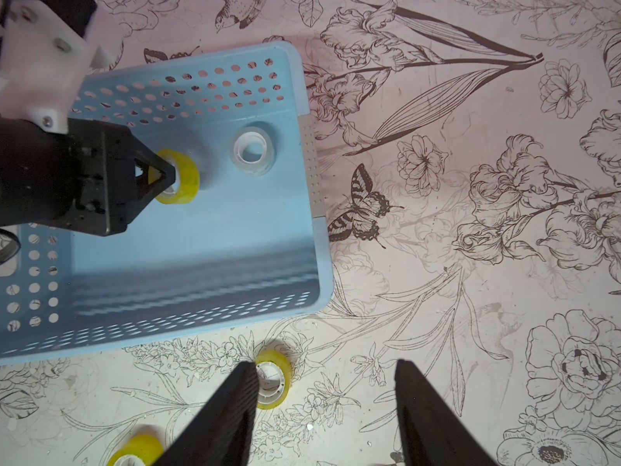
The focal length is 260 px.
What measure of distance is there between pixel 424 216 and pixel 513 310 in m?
0.125

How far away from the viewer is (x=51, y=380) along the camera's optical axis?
297mm

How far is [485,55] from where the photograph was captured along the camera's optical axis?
285mm

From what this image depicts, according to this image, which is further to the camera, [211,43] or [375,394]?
[211,43]

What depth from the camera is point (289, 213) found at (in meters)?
0.287

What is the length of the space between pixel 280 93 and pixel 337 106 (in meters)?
0.067

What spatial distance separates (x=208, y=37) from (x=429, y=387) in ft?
1.303

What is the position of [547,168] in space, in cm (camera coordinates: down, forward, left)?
(-6.5, 26.5, -25.6)

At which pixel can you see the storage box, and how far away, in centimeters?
(185, 258), 29.4 centimeters

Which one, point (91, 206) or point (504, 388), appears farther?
point (504, 388)

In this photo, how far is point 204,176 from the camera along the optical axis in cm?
30.2

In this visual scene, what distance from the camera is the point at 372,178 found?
0.933 feet

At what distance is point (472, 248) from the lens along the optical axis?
0.266m

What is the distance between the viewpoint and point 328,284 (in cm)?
19.5

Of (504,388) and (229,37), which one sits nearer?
(504,388)

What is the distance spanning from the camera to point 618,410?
236 millimetres

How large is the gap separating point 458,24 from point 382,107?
0.429 ft

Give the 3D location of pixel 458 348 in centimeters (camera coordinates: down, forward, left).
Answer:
(10.8, 25.7, -15.1)
